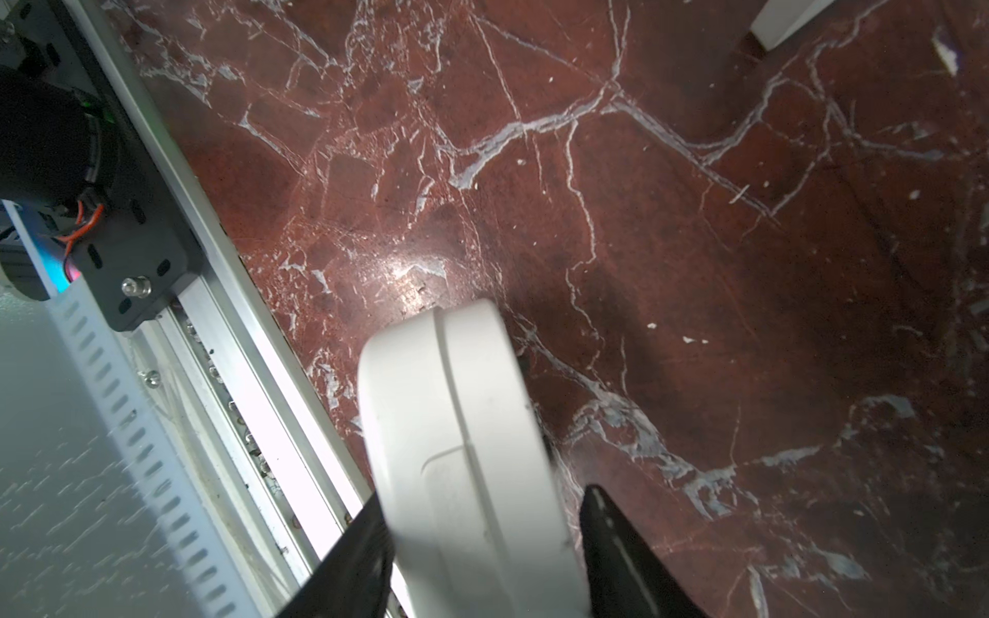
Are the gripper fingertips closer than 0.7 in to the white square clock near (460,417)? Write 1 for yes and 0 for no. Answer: 0
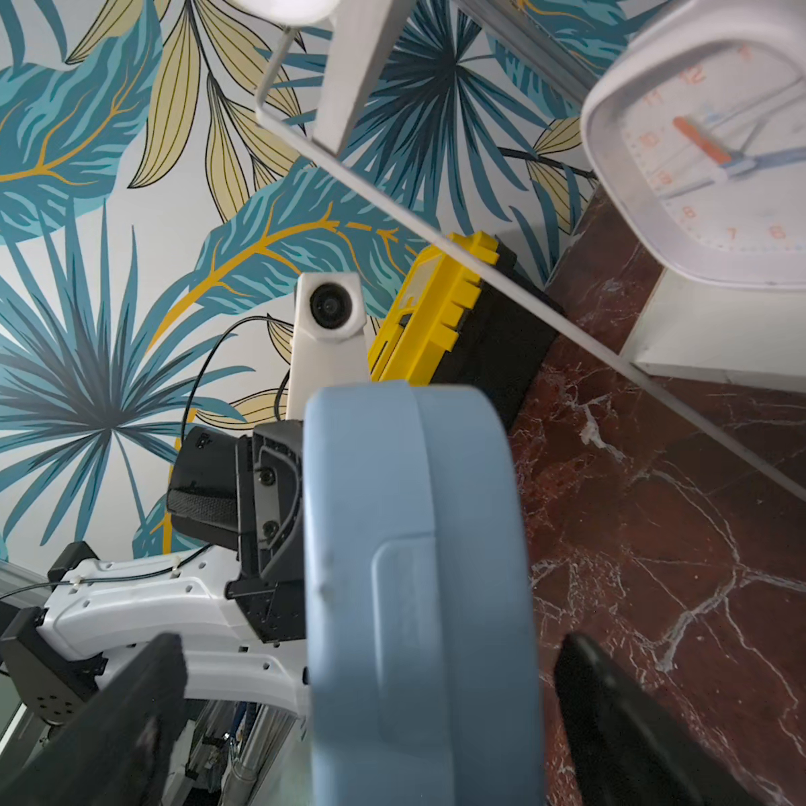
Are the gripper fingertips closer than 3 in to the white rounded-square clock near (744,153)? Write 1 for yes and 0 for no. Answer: 0
